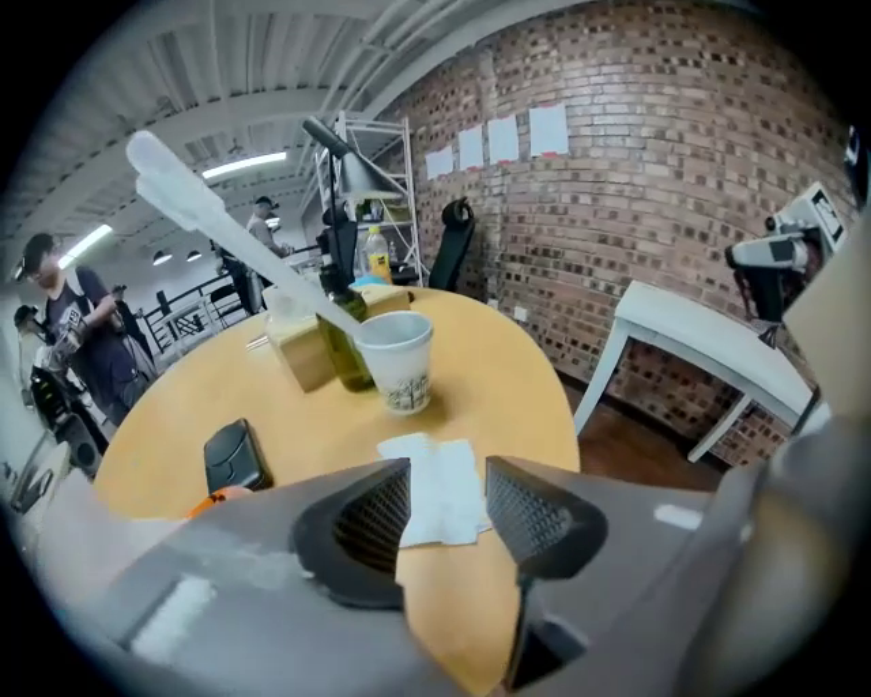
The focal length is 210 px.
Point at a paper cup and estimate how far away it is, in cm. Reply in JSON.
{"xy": [406, 349], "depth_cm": 17.7}
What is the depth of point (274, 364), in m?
0.332
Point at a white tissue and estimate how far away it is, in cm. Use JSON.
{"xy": [449, 512], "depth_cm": 14.0}
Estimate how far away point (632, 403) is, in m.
0.952
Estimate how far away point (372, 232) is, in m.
0.553
